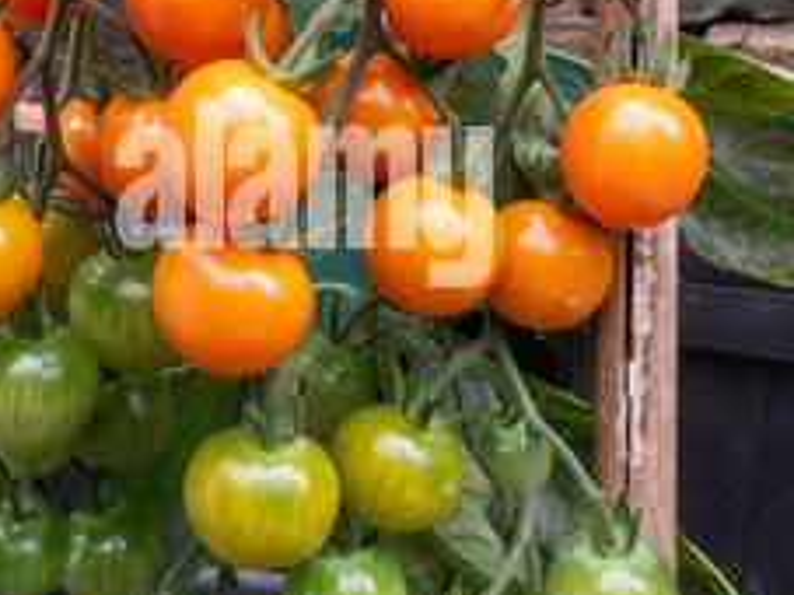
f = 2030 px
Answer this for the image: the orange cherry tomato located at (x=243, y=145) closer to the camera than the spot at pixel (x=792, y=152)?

Yes.

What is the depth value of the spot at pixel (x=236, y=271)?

373 millimetres.

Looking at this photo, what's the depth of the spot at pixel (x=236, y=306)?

371 millimetres.

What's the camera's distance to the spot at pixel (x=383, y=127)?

401 millimetres.

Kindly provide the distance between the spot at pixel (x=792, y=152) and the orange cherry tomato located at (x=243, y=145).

151 millimetres.

